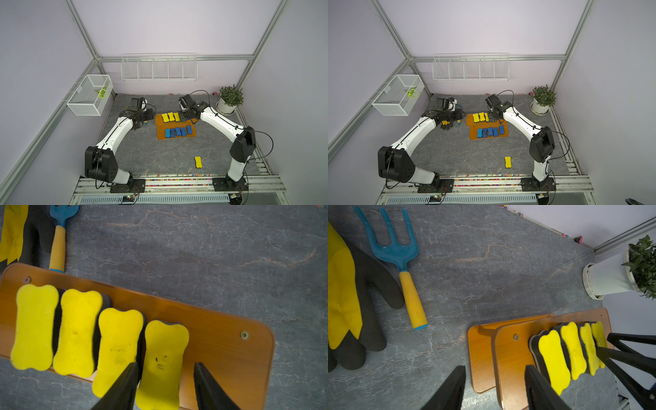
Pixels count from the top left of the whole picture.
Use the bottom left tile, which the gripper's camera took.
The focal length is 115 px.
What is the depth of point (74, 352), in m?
0.100
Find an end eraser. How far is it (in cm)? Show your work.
Position in the image: (165, 340)
Edge pixels: (143, 364), (181, 369)
Size in the image = sqrt((181 - 143)^2 + (369 - 364)^2) = 38 px
Actual size ≈ 3.2 cm
Depth = focal length * actual size / size in the image = 115 * 3.2 / 38 = 9.7 cm
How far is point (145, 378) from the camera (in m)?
0.095
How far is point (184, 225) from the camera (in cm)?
27.4
